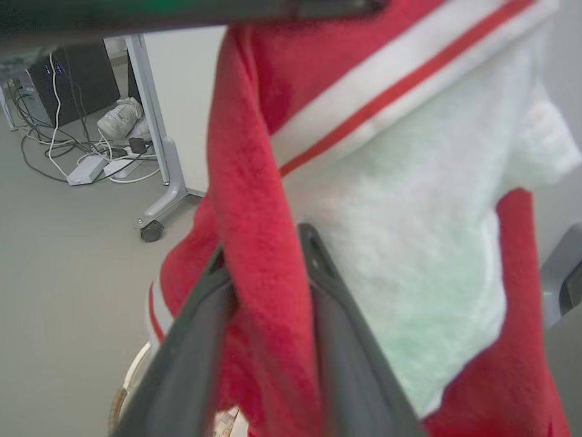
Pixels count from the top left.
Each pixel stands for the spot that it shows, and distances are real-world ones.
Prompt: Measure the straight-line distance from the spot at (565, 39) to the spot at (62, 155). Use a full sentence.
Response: The spot at (565, 39) and the spot at (62, 155) sit about 63.1 in from each other.

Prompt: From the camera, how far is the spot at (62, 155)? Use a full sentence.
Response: The distance from the camera to the spot at (62, 155) is 48.1 in.

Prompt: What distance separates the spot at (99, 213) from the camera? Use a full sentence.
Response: The photo places the spot at (99, 213) at a depth of 36.2 in.

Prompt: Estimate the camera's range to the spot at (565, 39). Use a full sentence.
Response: As far as I can tell, the spot at (565, 39) is 15.9 in from the camera.

